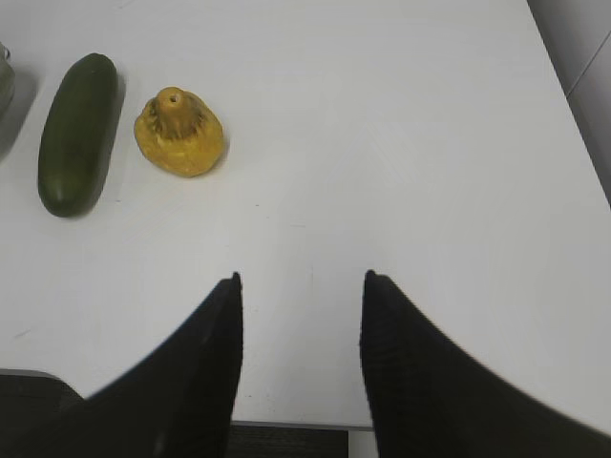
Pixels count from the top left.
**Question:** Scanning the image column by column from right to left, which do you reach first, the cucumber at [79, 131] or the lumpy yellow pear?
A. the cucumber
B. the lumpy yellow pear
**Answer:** B

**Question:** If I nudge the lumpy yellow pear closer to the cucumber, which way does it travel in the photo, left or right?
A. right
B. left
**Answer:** B

